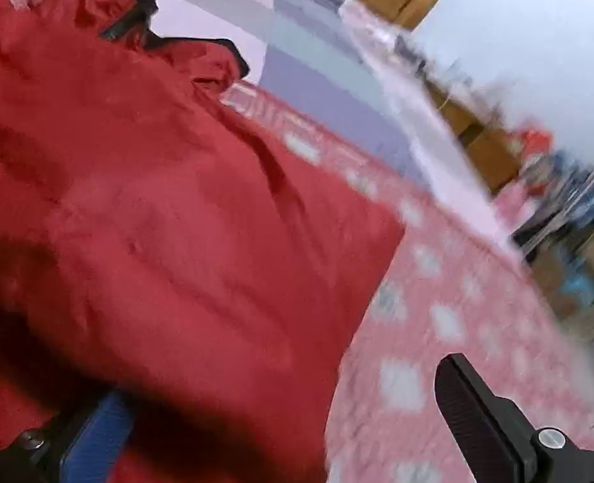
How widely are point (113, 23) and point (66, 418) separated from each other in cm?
25.7

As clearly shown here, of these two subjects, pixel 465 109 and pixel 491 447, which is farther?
pixel 465 109

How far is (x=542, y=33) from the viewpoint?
1.574m

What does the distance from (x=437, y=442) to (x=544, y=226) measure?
2.399m

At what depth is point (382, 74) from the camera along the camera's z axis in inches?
38.28

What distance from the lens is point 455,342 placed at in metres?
0.323

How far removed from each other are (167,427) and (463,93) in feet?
6.231

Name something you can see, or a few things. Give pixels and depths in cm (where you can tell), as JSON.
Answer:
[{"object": "jacket", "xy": [82, 197]}, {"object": "red checked blanket", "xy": [409, 379], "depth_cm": 25.6}]

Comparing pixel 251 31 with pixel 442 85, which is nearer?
pixel 251 31

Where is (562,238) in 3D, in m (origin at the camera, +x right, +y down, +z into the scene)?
(1.720, -0.019, 2.111)

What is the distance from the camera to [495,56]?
1.678 m

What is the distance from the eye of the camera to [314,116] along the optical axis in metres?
0.469

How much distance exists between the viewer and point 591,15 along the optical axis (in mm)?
1466

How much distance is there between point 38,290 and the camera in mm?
86

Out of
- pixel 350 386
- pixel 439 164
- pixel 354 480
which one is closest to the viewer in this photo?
pixel 354 480

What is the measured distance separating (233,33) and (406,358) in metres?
0.501

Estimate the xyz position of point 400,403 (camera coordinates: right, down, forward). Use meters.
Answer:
(0.068, 0.106, 0.236)

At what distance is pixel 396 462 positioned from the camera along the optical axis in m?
0.201
